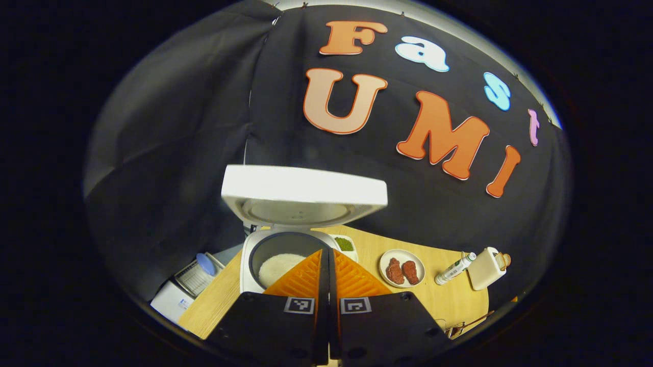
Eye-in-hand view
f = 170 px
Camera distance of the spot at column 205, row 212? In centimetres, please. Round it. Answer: 61
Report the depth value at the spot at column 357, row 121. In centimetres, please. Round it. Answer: 57
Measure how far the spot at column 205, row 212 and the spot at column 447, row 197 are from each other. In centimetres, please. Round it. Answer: 109
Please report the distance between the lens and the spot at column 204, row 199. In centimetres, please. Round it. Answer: 59
